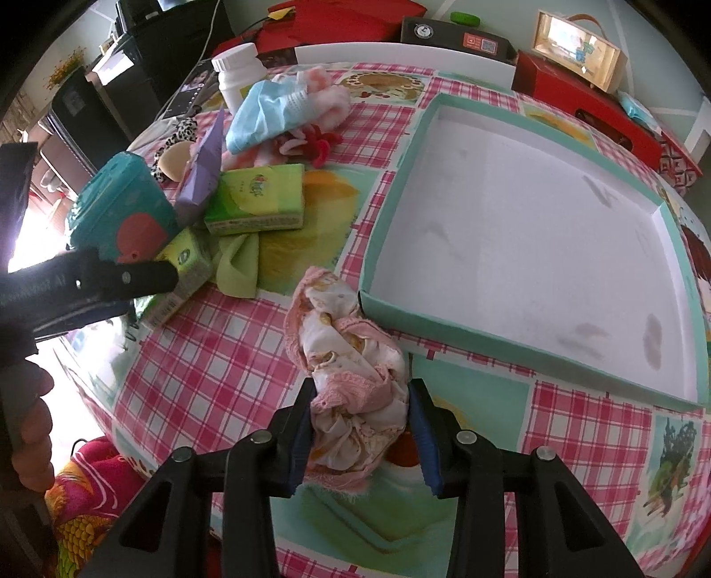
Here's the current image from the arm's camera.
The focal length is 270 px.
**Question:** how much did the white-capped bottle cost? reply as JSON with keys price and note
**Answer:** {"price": null, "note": "can't tell from the photo"}

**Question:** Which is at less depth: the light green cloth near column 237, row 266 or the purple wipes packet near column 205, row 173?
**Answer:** The purple wipes packet

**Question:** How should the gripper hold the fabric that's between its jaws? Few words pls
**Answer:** Gently, without snagging the lace trim

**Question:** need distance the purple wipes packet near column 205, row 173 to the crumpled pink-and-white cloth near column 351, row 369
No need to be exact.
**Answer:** 5 inches

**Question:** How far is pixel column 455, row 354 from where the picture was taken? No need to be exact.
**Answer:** 5 inches

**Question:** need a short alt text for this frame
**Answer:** Gripper over a cluttered table with checked tablecloth

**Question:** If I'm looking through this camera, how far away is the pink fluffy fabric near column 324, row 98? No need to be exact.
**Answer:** 7 inches

